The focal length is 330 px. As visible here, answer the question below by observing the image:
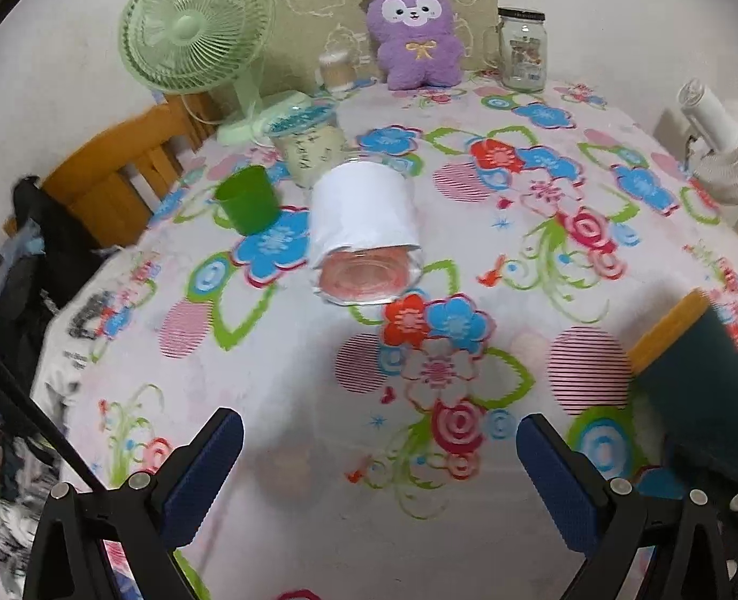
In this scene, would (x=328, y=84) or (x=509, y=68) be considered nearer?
(x=509, y=68)

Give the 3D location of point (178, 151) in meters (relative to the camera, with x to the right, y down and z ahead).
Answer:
(-0.425, -0.335, 0.592)

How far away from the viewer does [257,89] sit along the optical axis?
0.435 meters

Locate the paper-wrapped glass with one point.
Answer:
[364, 232]

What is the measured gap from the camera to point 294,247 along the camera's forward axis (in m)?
0.262

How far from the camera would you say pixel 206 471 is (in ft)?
0.255

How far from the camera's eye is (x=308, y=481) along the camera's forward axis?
0.153m

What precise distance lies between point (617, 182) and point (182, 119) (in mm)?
708

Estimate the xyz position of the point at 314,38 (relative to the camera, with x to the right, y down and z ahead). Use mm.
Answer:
(-101, -471, 446)

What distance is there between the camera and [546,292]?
0.628ft

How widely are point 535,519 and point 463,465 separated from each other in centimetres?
4.8

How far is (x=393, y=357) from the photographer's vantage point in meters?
0.188

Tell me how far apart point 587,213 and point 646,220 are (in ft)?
0.216

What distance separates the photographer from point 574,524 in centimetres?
5.8

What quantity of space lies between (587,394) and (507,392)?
4.9 cm

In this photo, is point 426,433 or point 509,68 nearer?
point 426,433

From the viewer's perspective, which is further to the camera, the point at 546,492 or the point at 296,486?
the point at 296,486

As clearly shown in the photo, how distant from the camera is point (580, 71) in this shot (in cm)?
44.6
